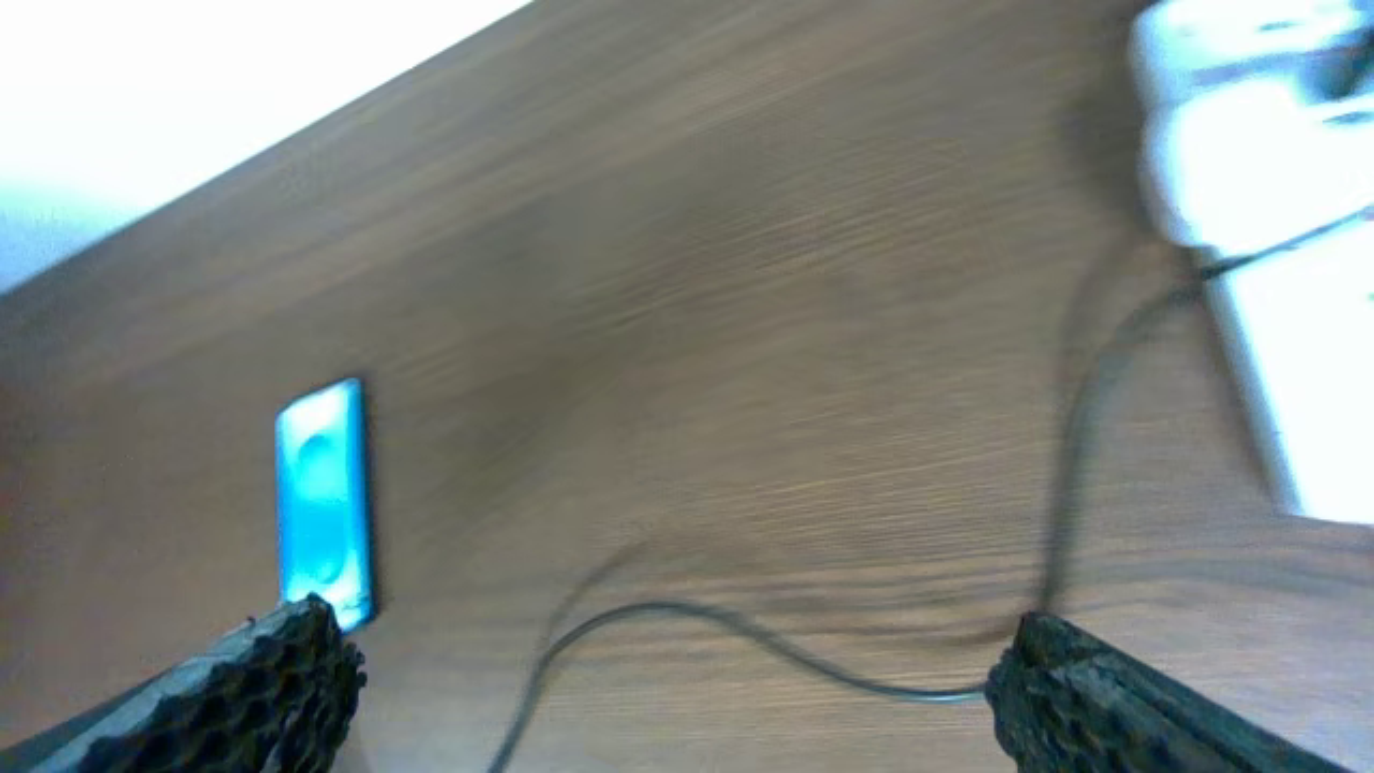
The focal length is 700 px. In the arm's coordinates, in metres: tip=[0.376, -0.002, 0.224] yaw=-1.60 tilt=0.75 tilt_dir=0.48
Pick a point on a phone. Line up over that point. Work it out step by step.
Phone: pixel (323, 432)
Spot straight below the gripper: (906, 569)
Error right in the image ≈ -0.373 m
Error up in the image ≈ 0.079 m
Image right, in the arm's axes = (cos(yaw), sin(yaw)) = (cos(-1.60), sin(-1.60)) = (-0.029, -1.000)
Image up, in the arm's axes = (-sin(yaw), cos(yaw)) = (1.000, -0.029)
Move = error right × image right + error up × image up = -0.373 × (-0.029, -1.000) + 0.079 × (1.000, -0.029) = (0.090, 0.371) m
New position = tip + move = (0.376, -0.002) + (0.090, 0.371) = (0.466, 0.369) m
Distance to move = √(0.090² + 0.371²) = 0.382 m
Lined up before the move (within 0.02 m)? 0.382 ≥ 0.02, so no
